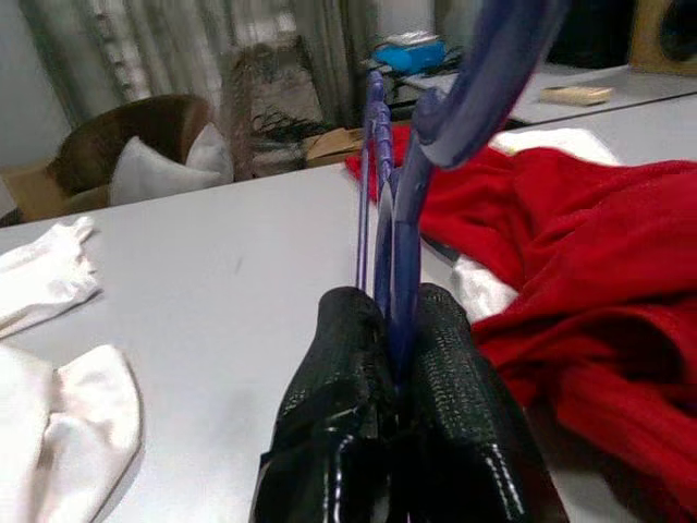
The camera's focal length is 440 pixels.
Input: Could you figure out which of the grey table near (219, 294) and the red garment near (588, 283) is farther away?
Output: grey table
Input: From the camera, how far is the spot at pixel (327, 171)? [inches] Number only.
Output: 25.7
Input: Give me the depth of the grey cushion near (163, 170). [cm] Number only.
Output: 125.9
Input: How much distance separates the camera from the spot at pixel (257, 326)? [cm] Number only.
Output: 33.3
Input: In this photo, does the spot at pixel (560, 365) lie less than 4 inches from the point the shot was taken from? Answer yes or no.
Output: no
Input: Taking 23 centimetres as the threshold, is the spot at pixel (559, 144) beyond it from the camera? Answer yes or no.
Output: yes
